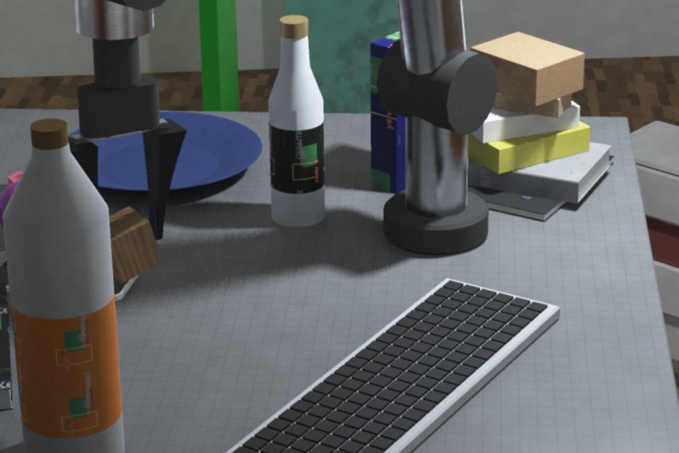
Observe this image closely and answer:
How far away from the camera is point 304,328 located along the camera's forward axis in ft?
6.319

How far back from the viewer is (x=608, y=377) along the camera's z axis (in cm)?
182.7

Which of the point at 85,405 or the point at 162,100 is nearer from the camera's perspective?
the point at 85,405

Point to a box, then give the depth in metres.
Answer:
(534, 68), 2.134 metres

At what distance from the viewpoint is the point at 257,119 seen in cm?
244.2

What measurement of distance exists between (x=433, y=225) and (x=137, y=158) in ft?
1.435

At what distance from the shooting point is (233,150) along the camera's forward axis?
232.3 cm

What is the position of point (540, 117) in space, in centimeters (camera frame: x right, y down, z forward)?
(22.8, -12.3, 220.0)

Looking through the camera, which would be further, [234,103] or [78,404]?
[234,103]

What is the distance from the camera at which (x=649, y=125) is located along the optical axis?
11.364ft

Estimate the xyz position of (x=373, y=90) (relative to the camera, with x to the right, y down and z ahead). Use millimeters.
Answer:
(38, -154, 2196)

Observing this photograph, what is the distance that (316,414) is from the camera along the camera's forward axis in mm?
1737

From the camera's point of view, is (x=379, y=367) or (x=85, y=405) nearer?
(x=85, y=405)

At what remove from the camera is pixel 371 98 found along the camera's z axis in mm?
2201

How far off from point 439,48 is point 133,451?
1.814ft

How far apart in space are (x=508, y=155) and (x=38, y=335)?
0.734 m

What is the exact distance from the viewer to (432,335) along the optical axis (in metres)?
1.871

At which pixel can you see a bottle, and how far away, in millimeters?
[63,303], 1606 millimeters

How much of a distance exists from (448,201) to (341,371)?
0.330 m
